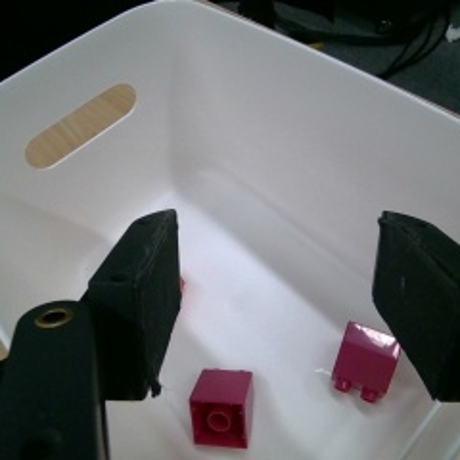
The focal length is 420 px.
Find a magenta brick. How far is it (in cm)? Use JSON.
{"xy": [365, 367], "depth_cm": 23.3}
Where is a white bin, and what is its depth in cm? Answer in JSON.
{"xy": [267, 140], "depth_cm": 28.7}
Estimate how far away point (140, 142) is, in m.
0.31
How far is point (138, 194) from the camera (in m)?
0.34
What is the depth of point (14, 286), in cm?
20.4
